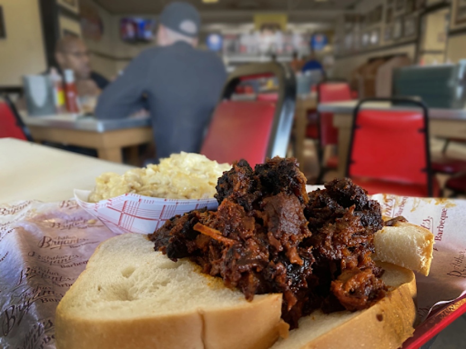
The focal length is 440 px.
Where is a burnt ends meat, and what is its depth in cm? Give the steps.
Location: (284, 239)
Opposite edges: (168, 220), (383, 271)
Size in the image = sqrt((383 - 168)^2 + (271 - 220)^2) = 221 px
True size: about 14.1 cm
Distance = focal length * true size / size in the image = 440 * 14.1 / 221 = 28.1 cm
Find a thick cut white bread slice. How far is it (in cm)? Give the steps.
Location: (405, 246)
Opposite edges: (374, 237), (431, 254)
Size in the image = sqrt((431 - 374)^2 + (254 - 237)^2) = 59 px
True size: about 4.0 cm
Distance = focal length * true size / size in the image = 440 * 4.0 / 59 = 29.8 cm
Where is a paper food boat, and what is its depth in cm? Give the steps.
Location: (139, 210)
Opposite edges: (80, 206), (217, 207)
Size in the image = sqrt((217 - 80)^2 + (207 - 206)^2) = 137 px
True size: about 10.1 cm
Distance = focal length * true size / size in the image = 440 * 10.1 / 137 = 32.4 cm
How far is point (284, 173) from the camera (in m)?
0.285
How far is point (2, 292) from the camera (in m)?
0.292
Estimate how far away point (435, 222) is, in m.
0.334
